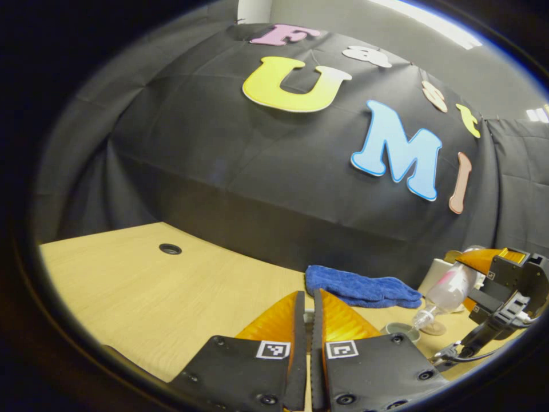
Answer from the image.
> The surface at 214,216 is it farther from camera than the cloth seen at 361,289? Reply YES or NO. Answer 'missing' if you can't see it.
YES
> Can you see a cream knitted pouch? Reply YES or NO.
NO
